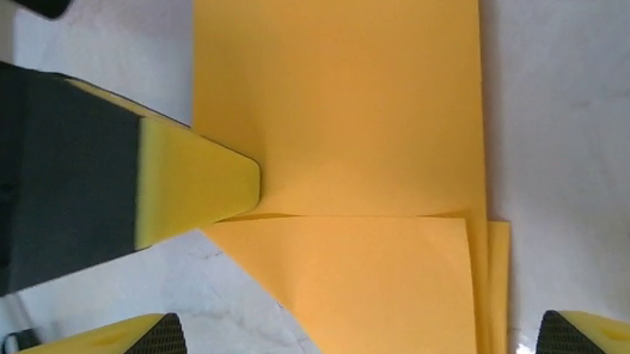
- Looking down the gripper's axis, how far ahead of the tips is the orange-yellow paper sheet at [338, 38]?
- Around 8.1 cm
